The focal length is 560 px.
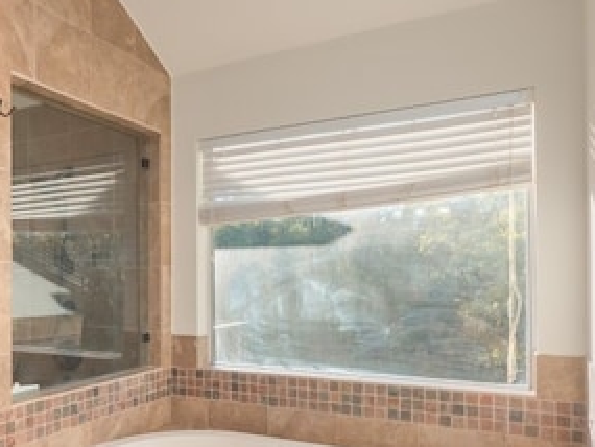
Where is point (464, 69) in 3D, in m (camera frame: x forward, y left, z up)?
(2.43, -0.60, 0.57)

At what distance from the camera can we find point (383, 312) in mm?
2543

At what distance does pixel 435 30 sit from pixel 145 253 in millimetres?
1599

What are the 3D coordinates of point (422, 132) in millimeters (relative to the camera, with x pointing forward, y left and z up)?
(2493, -471, 351)

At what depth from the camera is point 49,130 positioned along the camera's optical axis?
7.26 feet

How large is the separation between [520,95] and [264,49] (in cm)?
107

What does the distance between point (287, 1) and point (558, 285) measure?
5.01ft

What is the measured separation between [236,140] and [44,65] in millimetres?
979

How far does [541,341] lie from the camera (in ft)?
7.42

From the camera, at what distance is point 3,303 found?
1820 mm

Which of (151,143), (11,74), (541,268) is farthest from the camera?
(151,143)

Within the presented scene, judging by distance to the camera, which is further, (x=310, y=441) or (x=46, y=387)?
(x=310, y=441)

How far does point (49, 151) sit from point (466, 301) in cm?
182

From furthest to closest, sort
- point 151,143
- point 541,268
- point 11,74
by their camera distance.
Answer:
point 151,143
point 541,268
point 11,74

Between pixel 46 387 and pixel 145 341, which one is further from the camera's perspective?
pixel 145 341

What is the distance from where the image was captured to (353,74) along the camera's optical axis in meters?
2.58

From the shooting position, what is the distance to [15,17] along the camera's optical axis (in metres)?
1.97

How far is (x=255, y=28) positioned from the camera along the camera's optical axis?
259cm

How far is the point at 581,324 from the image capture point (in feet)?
7.31

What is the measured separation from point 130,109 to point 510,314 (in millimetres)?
1847

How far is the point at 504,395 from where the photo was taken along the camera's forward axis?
2279 mm

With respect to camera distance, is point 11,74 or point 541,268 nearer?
point 11,74

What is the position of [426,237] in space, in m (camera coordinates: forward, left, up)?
(2.51, -0.50, -0.07)
